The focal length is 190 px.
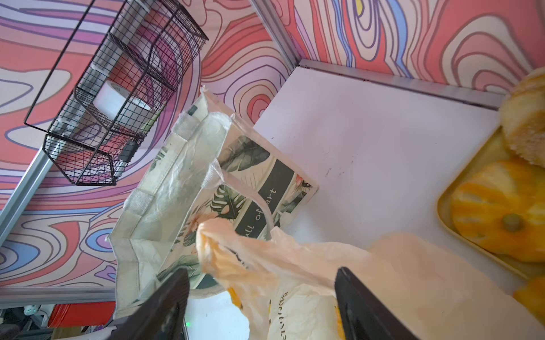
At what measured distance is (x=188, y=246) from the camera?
0.27 m

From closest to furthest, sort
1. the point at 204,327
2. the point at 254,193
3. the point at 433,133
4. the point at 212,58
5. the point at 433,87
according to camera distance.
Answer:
the point at 254,193
the point at 433,133
the point at 433,87
the point at 204,327
the point at 212,58

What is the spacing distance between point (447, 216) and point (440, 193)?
1.39 inches

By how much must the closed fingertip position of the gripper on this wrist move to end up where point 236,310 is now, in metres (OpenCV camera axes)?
(-0.053, 0.236, 0.317)

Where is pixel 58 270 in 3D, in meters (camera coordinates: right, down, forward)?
(-0.621, 0.290, 0.581)

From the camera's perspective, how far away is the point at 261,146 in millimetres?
279

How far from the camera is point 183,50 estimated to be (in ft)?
1.54

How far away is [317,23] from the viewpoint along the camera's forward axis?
46.0cm

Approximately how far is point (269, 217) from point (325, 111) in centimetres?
30.3

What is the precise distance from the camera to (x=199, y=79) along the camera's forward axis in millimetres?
540

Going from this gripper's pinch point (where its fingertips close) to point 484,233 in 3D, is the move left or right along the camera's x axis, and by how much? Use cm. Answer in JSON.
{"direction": "right", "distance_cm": 26.5}

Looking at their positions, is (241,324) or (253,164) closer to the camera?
(253,164)

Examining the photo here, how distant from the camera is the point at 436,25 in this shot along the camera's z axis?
293 millimetres

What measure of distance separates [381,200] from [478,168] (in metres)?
0.12

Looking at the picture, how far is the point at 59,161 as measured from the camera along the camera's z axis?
45.5cm

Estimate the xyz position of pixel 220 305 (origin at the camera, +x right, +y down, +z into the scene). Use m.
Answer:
(-0.095, 0.296, 0.440)

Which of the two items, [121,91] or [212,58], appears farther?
[212,58]

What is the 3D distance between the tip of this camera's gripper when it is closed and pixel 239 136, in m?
0.18

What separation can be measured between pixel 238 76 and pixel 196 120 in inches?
12.94

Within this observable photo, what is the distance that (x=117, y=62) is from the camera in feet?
1.36

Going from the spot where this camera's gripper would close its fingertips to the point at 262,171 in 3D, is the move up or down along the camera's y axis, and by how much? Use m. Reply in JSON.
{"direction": "up", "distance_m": 0.046}

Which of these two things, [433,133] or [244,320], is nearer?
[433,133]

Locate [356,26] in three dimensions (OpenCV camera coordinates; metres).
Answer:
(0.195, -0.276, 0.392)

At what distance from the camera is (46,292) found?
1.898 ft

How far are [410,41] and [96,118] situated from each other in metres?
0.57

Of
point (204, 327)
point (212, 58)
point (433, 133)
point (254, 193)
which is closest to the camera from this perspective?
point (254, 193)

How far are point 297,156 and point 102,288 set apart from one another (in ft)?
2.70
